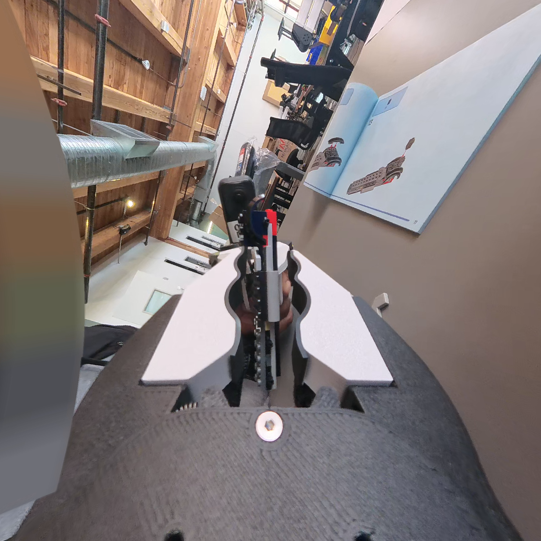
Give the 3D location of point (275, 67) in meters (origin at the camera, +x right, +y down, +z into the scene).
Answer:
(0.022, -0.893, 0.997)

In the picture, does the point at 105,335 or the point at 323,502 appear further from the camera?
the point at 105,335

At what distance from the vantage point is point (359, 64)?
430 millimetres

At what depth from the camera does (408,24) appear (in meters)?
0.279

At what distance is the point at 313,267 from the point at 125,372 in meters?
0.085

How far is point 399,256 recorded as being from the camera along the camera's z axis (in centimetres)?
15.3

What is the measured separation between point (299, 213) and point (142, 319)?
4445mm

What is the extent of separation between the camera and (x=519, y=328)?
83 mm

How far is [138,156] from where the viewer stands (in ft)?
9.751

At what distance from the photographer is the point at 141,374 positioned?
6.4 centimetres

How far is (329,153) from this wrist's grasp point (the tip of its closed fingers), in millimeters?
211

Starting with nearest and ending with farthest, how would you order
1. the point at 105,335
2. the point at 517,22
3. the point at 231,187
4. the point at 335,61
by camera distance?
the point at 517,22, the point at 231,187, the point at 105,335, the point at 335,61

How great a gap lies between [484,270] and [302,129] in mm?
3490

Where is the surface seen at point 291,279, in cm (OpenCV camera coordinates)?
(1.2, 0.5, 12.9)

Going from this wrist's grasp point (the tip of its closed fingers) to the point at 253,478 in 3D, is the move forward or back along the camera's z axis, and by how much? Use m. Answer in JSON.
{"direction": "back", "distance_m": 0.110}

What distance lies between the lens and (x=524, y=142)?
0.341 ft

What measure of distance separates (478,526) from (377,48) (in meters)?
0.525

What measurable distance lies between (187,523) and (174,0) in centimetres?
644.9

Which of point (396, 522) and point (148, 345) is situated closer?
point (396, 522)

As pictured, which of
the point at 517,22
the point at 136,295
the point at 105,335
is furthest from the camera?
the point at 136,295

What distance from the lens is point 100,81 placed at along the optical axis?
2.507 m

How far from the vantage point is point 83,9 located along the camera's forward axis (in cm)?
259.8

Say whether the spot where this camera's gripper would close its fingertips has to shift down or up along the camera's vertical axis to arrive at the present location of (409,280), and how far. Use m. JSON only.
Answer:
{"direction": "down", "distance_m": 0.021}

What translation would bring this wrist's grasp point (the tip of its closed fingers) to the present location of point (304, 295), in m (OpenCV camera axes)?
(0.016, 0.025, -0.054)

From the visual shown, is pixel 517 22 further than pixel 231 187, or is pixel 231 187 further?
pixel 231 187

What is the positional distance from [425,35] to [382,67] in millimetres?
95

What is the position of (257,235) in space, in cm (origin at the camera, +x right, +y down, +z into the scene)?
(-0.9, -2.2, 14.6)
